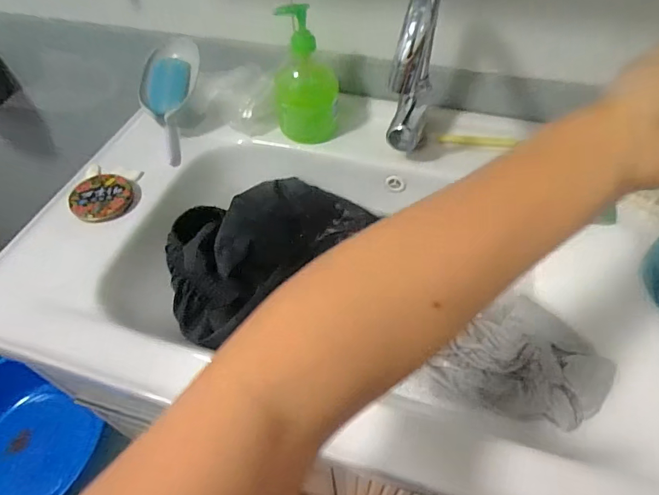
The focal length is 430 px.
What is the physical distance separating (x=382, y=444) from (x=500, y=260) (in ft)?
0.726

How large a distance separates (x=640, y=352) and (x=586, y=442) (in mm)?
101

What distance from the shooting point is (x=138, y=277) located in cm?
51.1

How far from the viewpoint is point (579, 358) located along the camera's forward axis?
1.382 feet

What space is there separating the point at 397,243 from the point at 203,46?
494 millimetres

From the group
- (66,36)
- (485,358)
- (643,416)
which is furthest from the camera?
(66,36)

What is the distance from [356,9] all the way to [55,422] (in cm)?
106.4

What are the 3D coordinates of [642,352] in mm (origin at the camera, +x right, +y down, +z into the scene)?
(302, 101, 413)

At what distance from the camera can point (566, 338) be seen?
47.0 centimetres

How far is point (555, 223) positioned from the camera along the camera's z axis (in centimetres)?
22.1

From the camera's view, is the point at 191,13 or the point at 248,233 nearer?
the point at 248,233

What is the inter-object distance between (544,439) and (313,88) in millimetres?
472

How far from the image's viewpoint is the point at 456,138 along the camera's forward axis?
1.890 ft

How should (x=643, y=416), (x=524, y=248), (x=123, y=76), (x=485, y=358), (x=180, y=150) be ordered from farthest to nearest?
1. (x=123, y=76)
2. (x=180, y=150)
3. (x=485, y=358)
4. (x=643, y=416)
5. (x=524, y=248)

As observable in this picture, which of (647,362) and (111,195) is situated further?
(111,195)

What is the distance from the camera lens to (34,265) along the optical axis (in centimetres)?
49.7

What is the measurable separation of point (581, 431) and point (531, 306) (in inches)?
6.24

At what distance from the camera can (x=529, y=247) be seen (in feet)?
0.722

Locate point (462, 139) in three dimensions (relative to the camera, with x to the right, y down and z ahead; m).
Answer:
(0.178, -0.145, 0.575)

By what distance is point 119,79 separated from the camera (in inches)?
40.66

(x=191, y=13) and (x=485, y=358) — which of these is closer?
(x=485, y=358)

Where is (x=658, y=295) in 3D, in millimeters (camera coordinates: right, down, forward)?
(321, 47, 418)

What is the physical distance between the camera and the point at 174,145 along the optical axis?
0.590 m
